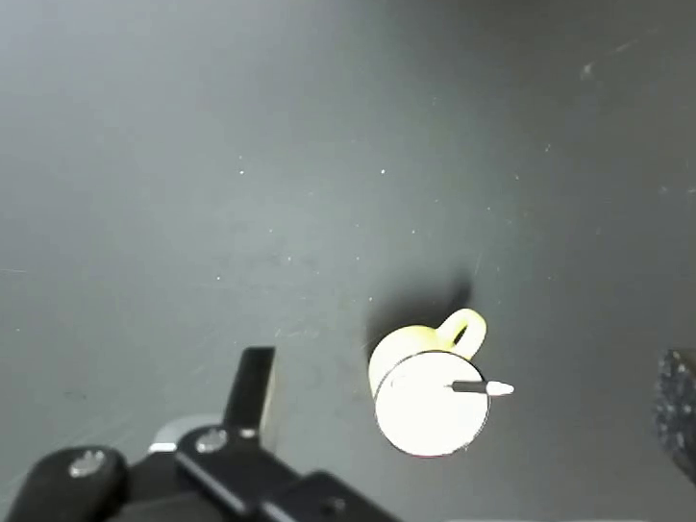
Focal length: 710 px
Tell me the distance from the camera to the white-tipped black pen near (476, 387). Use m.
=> about 0.57 meters
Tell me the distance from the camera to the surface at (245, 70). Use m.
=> about 0.58 meters
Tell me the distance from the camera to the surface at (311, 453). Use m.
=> about 0.66 meters
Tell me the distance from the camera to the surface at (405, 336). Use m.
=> about 0.62 meters
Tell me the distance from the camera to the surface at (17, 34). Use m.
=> about 0.56 meters
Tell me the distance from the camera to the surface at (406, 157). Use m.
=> about 0.61 meters
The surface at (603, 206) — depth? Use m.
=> about 0.63 meters
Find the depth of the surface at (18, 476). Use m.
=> about 0.65 meters
